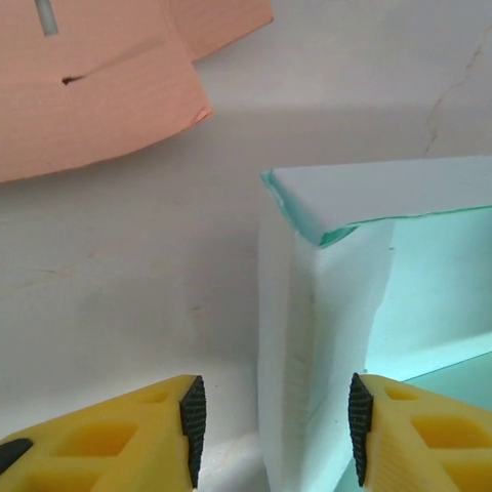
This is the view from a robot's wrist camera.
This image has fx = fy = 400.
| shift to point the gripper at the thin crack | right by 10 centimeters; up by 6 centimeters |
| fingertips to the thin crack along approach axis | 17 centimeters |
